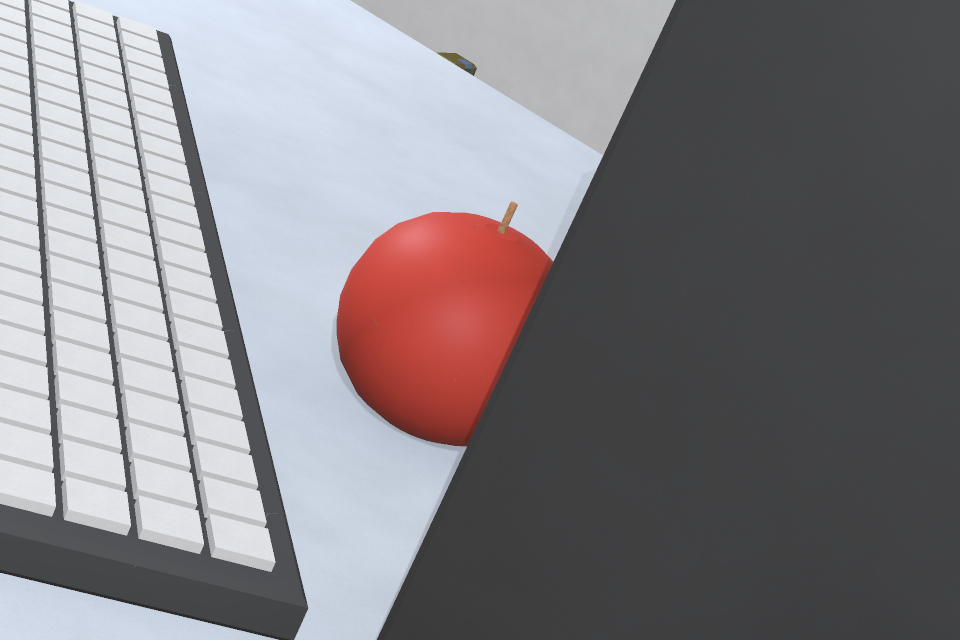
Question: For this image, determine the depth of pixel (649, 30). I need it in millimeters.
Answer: 4084 millimeters.

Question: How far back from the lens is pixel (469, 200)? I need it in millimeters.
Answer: 929 millimeters.

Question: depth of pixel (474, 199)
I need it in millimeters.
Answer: 934 millimeters.

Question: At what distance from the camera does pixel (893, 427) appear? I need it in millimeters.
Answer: 464 millimeters.

